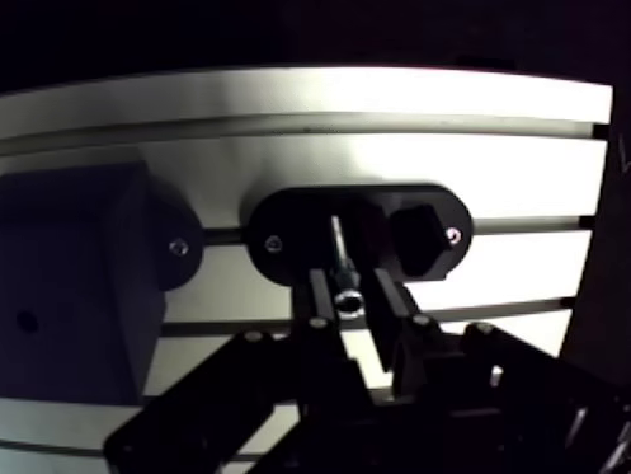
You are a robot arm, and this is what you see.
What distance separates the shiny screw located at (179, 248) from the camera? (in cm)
21.0 cm, roughly.
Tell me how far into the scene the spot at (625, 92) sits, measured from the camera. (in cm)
The spot at (625, 92) sits about 122.1 cm away.
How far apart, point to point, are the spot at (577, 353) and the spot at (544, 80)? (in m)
1.669 m or so.
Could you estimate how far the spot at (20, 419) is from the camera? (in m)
Around 0.253 m.
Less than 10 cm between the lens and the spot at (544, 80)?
no
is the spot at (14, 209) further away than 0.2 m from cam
no
